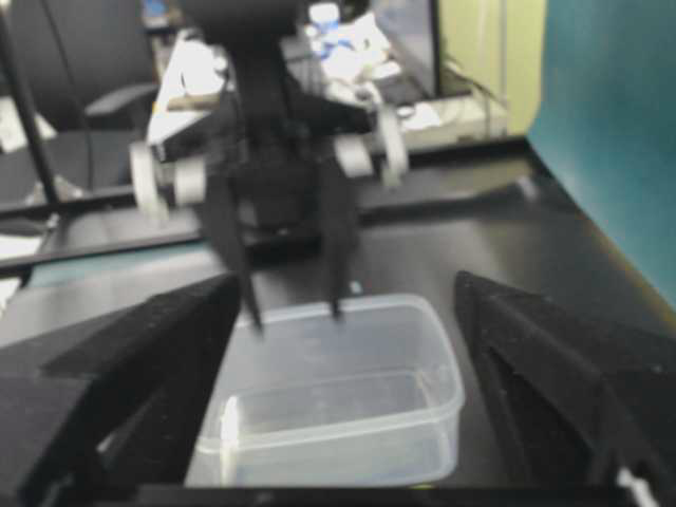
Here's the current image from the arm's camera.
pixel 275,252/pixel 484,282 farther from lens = pixel 275,252
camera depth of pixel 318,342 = 55.9 cm
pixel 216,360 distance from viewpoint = 13.7 cm
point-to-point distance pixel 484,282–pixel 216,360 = 5.6 cm
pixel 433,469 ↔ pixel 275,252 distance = 34.1 cm
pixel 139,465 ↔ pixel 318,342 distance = 44.3 cm
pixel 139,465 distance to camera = 11.7 cm
